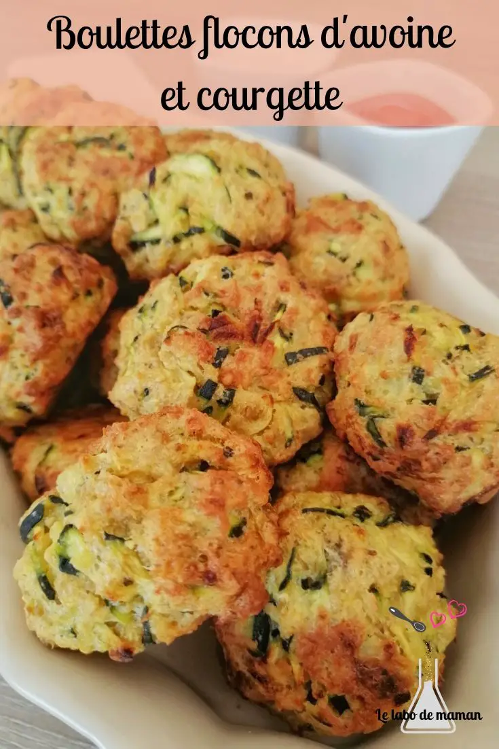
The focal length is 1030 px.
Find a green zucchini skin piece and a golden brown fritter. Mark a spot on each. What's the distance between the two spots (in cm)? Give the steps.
Green zucchini skin piece: at (261, 633), depth ≈ 23.4 cm
Golden brown fritter: at (149, 535), depth ≈ 20.9 cm
Difference in the image plane ≈ 3.5 cm
Depth difference = 23.4 - 20.9 = 2.5 cm
Straight-line distance = √(difference in the image plane² + depth difference²) = √(3.5² + 2.5²) = 4.3 cm
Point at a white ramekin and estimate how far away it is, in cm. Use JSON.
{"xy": [404, 148], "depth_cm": 35.5}
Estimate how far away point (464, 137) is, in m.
0.354
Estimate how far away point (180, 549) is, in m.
0.208
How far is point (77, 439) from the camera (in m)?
0.265
